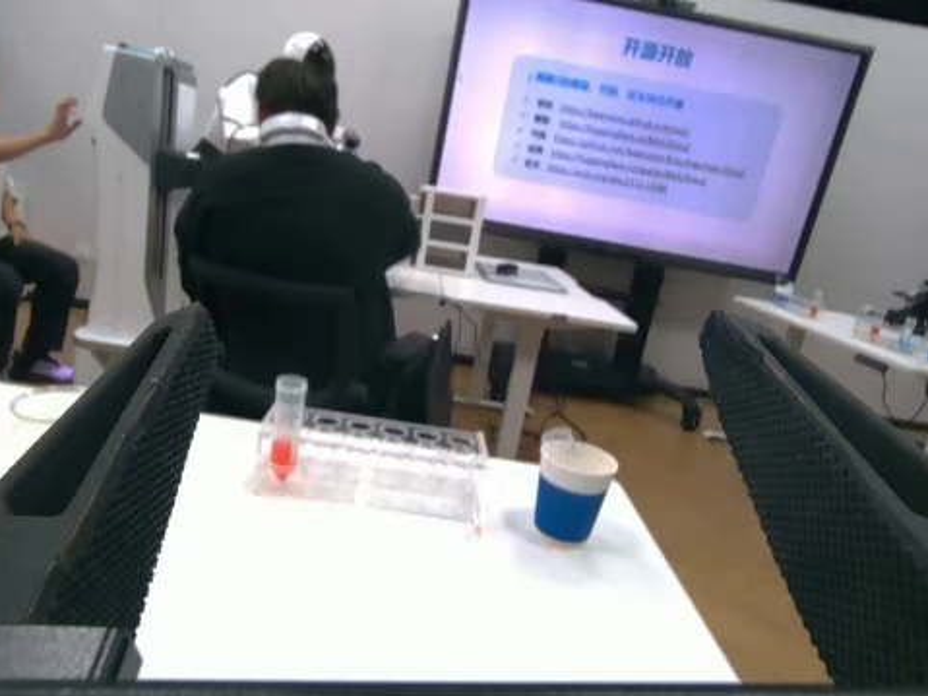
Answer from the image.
[request] Suppose the emptied test tube at (289, 384) gets towed away from the blue-and-white paper cup at (578, 466). Which side of the emptied test tube at (289, 384) is at the front, left or right?
[reply] Left
[request] Which direction, right or left in the image, do you nudge the emptied test tube at (289, 384) to move it nearer the blue-and-white paper cup at (578, 466)?
[reply] Right
